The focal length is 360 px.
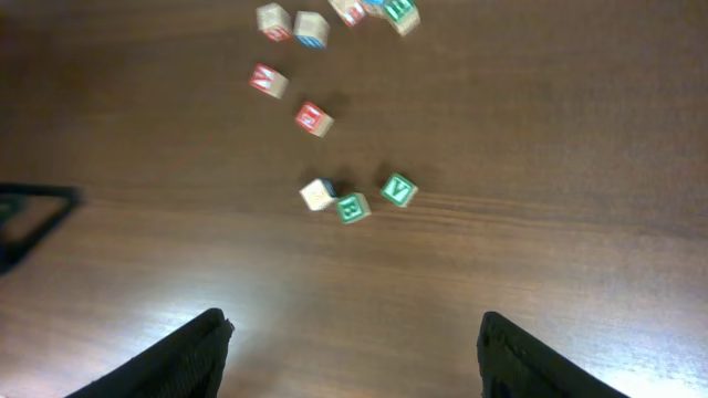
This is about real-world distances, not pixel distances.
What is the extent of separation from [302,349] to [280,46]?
0.425m

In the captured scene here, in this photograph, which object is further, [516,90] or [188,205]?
[188,205]

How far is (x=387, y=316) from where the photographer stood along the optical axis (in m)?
0.458

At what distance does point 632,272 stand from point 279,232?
0.421m

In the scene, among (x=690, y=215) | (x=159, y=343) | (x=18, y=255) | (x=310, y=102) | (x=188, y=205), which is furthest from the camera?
(x=188, y=205)

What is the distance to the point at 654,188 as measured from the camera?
0.374m

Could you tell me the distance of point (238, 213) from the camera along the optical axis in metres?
0.525

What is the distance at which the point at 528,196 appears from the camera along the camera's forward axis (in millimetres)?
410

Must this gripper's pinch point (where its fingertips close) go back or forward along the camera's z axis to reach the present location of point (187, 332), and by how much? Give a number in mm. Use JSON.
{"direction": "back", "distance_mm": 18}

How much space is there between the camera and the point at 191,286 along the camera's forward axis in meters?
0.548

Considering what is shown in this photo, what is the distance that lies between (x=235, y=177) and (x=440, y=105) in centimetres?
30.6

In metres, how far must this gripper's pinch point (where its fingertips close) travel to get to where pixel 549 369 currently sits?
0.048

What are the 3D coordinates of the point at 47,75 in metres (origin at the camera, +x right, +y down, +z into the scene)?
(-0.556, -0.224, 0.651)

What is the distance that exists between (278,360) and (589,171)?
0.461 m

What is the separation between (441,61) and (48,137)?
69.9cm

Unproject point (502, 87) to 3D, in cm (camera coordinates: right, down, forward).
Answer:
(17.9, -12.9, 42.0)

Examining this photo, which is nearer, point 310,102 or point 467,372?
point 467,372

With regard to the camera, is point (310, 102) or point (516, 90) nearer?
point (516, 90)

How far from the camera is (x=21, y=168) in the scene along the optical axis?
66.8 centimetres

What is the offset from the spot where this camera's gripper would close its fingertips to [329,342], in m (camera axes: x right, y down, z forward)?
(-0.029, 0.159, 0.386)

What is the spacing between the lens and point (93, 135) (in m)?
0.614

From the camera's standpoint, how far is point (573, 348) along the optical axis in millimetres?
395

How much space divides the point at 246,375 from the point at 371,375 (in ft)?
0.621

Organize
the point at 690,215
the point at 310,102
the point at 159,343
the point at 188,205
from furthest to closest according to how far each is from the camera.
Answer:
the point at 188,205 > the point at 310,102 > the point at 690,215 > the point at 159,343

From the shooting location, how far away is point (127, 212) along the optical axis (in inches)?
23.16

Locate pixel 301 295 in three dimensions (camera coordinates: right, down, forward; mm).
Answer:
(-68, 135, 494)

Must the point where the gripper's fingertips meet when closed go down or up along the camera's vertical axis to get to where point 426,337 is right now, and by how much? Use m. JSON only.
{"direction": "down", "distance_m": 0.138}
